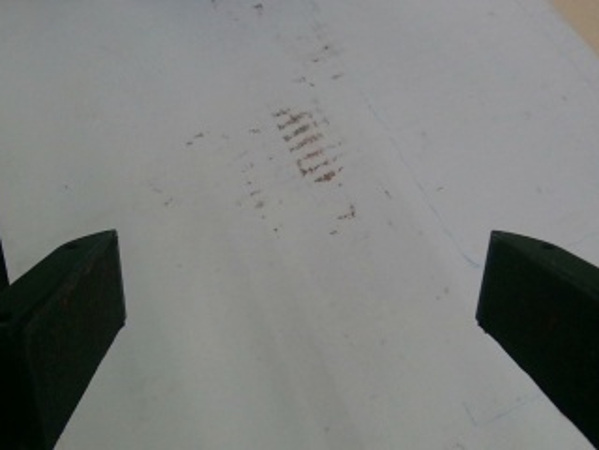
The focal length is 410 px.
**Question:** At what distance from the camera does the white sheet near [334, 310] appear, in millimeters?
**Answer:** 278 millimeters

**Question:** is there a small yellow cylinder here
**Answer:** no

